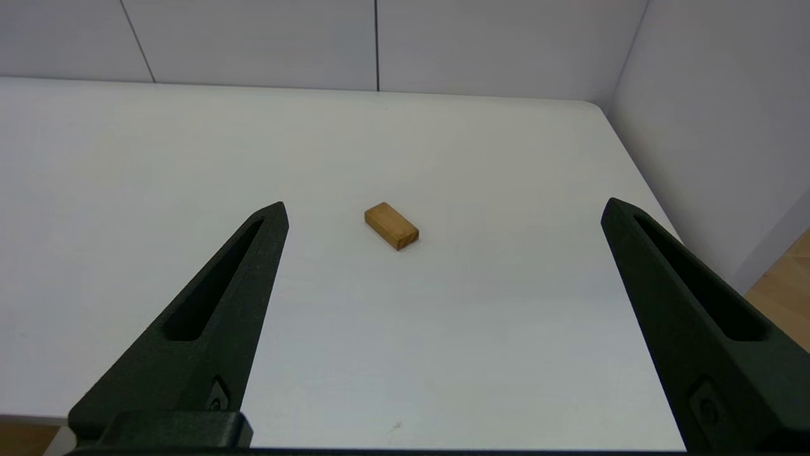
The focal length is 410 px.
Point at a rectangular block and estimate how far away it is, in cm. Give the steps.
Position in the image: (391, 226)
Opposite edges: (371, 208), (411, 243)
Apparent size = √((411 − 371)² + (243 − 208)²) = 53 px
True size ≈ 5.9 cm
Distance from the camera = focal length × true size / apparent size = 410 × 5.9 / 53 = 45.6 cm
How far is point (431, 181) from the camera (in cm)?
52.0
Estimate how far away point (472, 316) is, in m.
0.36
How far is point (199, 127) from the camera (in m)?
0.62
